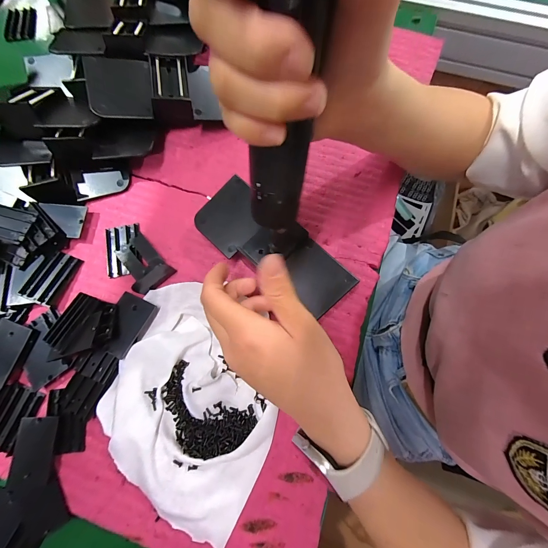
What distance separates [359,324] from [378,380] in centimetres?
23.3

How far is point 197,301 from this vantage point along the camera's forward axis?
0.901 feet

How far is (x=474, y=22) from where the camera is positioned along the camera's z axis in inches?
14.70

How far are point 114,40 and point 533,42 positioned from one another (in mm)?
525

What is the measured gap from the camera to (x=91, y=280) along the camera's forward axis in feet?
0.94

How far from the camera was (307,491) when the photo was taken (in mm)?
239

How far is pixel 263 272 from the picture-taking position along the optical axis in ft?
0.59

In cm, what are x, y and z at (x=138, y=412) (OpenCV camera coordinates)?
(-12.0, 12.3, 24.7)

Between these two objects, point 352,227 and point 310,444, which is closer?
point 310,444

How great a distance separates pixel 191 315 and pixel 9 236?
0.631ft

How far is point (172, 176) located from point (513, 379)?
0.36 m

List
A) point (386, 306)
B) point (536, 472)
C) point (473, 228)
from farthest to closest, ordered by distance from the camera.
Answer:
point (473, 228)
point (386, 306)
point (536, 472)

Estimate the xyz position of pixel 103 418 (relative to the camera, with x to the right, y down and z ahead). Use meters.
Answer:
(-0.148, 0.126, 0.241)

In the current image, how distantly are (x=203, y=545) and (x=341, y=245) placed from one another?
290 millimetres

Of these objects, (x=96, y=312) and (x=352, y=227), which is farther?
(x=352, y=227)

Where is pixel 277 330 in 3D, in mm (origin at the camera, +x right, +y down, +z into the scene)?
(2, 37, 182)

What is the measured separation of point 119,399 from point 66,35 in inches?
16.22

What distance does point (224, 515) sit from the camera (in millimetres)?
232

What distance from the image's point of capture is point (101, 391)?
244 mm

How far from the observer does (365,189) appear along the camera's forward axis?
0.993ft

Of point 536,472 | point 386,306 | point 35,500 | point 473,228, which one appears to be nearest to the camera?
point 536,472

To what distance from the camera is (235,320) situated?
0.19 meters

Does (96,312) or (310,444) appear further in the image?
(96,312)
